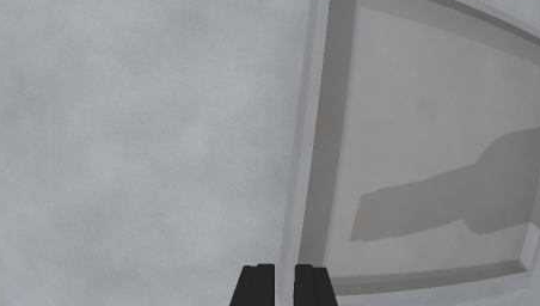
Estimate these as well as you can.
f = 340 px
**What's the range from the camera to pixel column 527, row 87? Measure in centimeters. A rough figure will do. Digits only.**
17

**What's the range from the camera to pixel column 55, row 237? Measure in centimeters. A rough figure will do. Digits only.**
14

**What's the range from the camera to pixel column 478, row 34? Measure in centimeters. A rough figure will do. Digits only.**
16

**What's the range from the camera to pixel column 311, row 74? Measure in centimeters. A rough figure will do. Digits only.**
14

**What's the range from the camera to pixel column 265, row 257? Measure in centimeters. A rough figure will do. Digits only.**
16

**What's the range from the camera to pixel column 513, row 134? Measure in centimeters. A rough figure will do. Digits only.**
17

